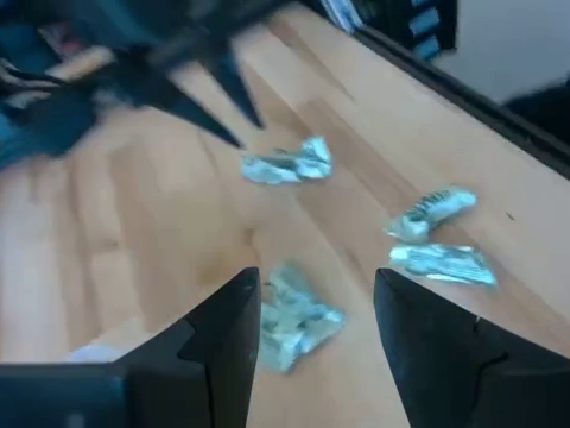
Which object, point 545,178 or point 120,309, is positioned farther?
point 120,309

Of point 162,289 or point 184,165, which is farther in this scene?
point 184,165

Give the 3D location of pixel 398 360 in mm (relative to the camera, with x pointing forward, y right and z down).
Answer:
(88, 26, 34)

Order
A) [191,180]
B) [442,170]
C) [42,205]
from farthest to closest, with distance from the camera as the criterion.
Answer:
[42,205]
[191,180]
[442,170]

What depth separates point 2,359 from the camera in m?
0.274

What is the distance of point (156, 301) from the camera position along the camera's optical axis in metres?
0.265

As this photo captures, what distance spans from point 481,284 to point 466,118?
0.135 metres

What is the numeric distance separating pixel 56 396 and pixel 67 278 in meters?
0.310

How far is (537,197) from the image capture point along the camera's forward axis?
0.749 feet

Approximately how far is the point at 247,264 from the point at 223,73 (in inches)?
4.96

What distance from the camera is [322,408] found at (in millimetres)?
195

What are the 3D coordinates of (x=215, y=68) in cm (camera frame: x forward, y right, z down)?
(24.5, -4.4, -9.3)

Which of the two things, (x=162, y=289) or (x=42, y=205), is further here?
(x=42, y=205)

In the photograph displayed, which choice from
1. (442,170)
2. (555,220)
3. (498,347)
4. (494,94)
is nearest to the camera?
(498,347)

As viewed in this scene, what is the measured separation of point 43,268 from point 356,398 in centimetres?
27.4

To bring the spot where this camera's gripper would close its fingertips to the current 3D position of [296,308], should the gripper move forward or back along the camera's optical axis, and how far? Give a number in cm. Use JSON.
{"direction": "forward", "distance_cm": 11.4}

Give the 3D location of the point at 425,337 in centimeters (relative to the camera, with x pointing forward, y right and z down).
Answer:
(7.5, 2.8, 2.4)

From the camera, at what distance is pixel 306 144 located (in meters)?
0.284

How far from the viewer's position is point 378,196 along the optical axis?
0.263 m

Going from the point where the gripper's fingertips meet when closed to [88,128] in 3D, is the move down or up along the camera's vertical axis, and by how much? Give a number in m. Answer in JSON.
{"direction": "up", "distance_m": 0.068}

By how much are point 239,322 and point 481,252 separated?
0.188 metres

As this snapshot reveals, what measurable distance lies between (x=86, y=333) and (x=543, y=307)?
0.927 feet

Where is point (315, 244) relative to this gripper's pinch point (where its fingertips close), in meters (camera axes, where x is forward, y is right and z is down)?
(0.145, 0.010, 0.000)

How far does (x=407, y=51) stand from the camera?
0.346 metres

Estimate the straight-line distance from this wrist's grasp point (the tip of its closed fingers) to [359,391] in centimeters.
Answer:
11.4

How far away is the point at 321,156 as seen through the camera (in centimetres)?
27.8

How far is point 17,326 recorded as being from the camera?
28.9cm
